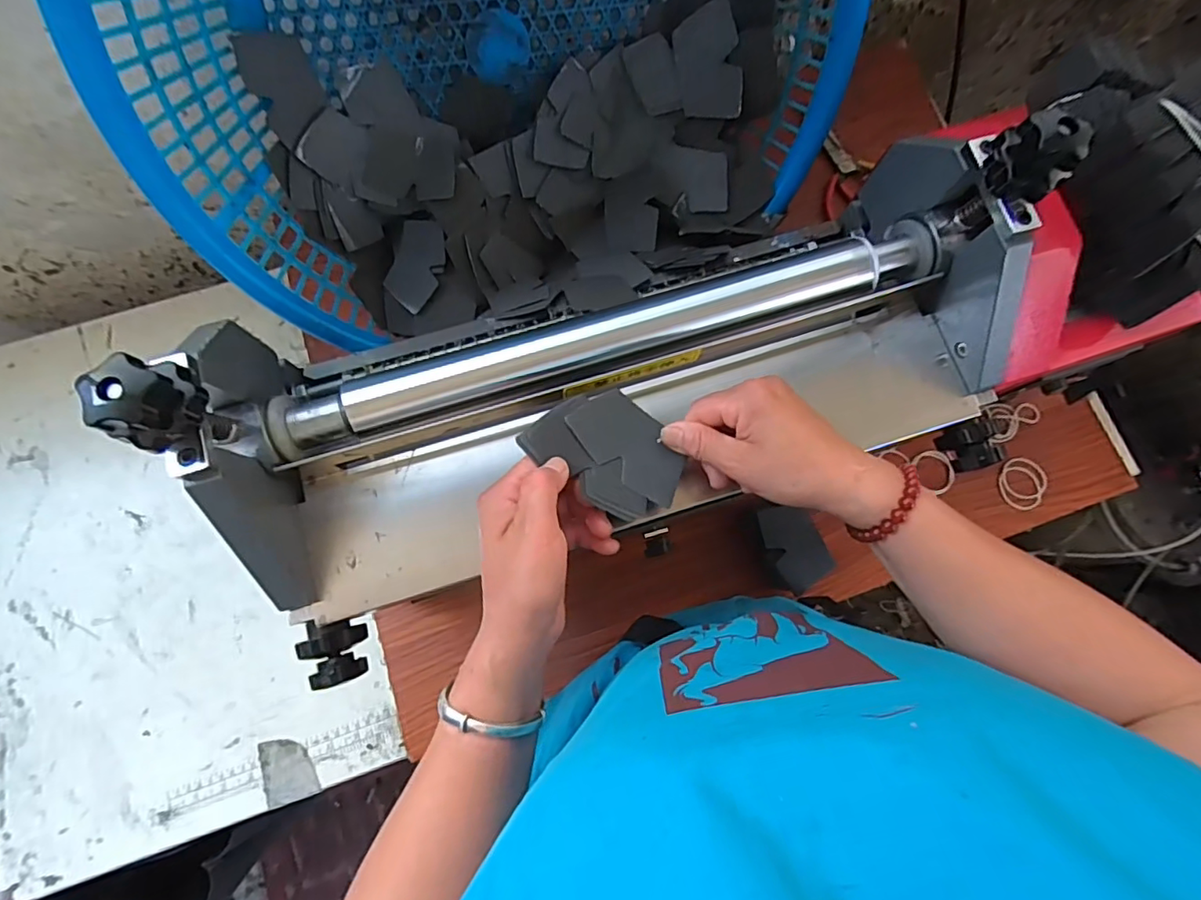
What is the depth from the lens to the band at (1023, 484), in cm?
61.3
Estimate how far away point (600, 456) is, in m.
0.354
